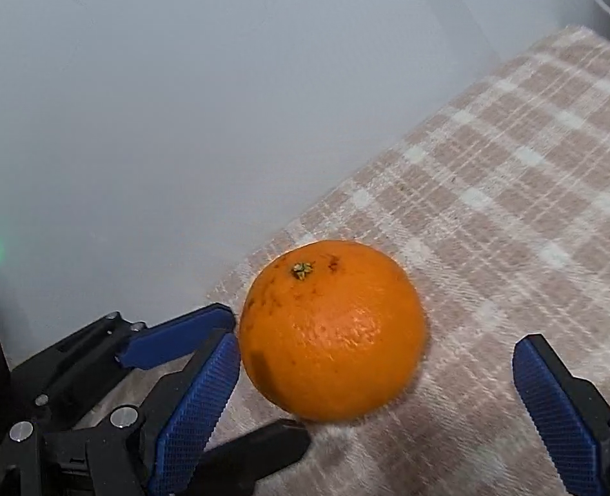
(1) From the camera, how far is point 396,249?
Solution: About 0.185 m
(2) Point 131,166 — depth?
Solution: About 0.181 m
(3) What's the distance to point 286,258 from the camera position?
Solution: About 0.149 m
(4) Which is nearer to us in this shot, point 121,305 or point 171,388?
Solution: Point 171,388
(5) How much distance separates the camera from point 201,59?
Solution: About 0.165 m
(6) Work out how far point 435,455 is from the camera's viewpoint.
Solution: About 0.125 m
